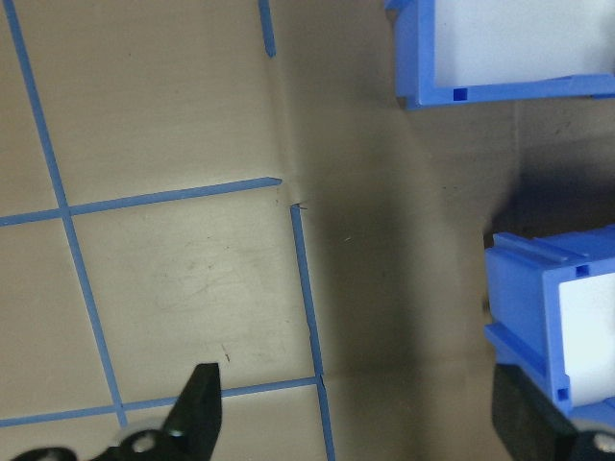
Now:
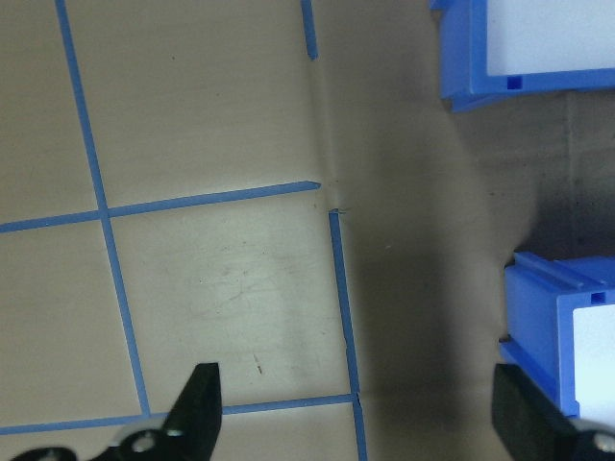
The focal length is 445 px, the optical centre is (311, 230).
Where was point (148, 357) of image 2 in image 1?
[117, 350]
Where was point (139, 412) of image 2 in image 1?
[111, 403]
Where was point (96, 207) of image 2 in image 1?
[56, 206]
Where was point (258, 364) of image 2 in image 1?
[225, 353]
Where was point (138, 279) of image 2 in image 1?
[103, 275]
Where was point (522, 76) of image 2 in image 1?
[467, 88]
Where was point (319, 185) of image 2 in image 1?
[280, 181]
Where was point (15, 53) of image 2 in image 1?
out of view
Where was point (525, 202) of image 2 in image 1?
[474, 194]
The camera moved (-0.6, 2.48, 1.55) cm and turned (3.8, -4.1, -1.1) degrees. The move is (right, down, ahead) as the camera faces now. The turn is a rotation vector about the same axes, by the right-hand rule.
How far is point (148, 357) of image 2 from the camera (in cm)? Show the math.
In image 1: (117, 350)
Lens distortion: small
With the camera's turn undone = (117, 350) rotated by (-3.8, 4.1, 1.1) degrees = (148, 375)
Shift in y = 375 - 357 = 18 px
Pixels from centre = 375 - 230 = 145 px
Depth = (focal length × move down - pixels from centre × move ahead) / shift = (445 × 2.48 - 145 × 1.55) / 18 = (1103.6 - 224.75) / 18 = 878.85 / 18 = 48.8 cm
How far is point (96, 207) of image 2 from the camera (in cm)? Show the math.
In image 1: (56, 206)
Lens distortion: small
With the camera's turn undone = (56, 206) rotated by (-3.8, 4.1, 1.1) degrees = (97, 231)
Shift in y = 231 - 207 = 24 px
Pixels from centre = 231 - 230 = 1 px
Depth = (focal length × move down - pixels from centre × move ahead) / shift = (445 × 2.48 - 1 × 1.55) / 24 = (1103.6 - 1.55) / 24 = 1102.05 / 24 = 45.9 cm
